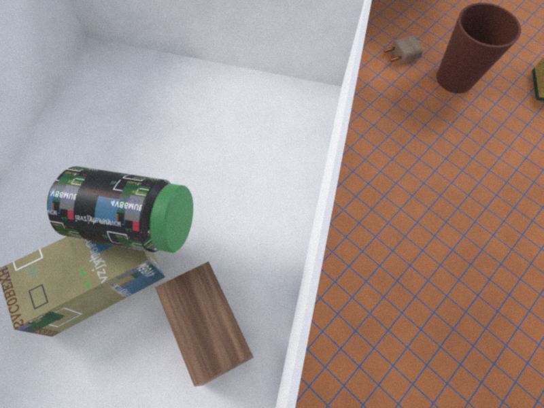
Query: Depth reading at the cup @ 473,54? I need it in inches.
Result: 18.9 inches
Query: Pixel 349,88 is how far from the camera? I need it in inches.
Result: 13.3 inches
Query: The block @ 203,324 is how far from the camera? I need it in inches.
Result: 14.4 inches
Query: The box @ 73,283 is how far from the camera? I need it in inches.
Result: 14.3 inches
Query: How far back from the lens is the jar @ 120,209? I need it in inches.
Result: 12.7 inches
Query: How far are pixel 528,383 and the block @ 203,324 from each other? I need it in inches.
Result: 13.3 inches
